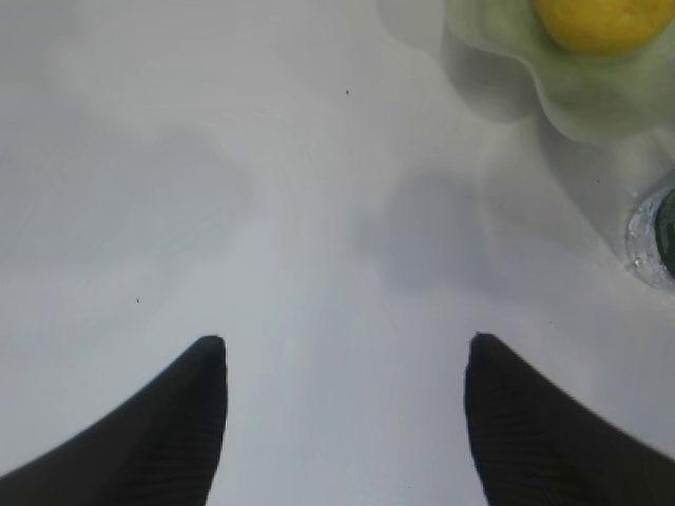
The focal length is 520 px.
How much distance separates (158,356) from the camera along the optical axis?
262 millimetres

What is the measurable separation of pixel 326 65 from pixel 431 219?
0.340 ft

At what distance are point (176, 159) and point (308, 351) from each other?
123mm

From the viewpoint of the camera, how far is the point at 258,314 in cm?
26.8

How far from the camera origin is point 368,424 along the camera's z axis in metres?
0.26

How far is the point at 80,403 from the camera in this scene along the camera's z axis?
0.843 ft

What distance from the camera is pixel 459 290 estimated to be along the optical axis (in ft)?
0.90

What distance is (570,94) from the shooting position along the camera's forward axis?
29.2 centimetres

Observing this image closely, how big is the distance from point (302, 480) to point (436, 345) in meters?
0.10

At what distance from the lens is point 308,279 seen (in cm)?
27.2

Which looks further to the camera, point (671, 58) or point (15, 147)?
point (671, 58)

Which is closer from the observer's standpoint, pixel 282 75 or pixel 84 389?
pixel 84 389

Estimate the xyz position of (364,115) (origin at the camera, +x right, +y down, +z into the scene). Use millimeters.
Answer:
(15, -67, 287)

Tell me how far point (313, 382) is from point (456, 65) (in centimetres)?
19.0

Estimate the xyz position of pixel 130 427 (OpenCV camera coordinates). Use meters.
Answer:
(-0.032, 0.029, 0.080)

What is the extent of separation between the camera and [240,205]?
27.5cm
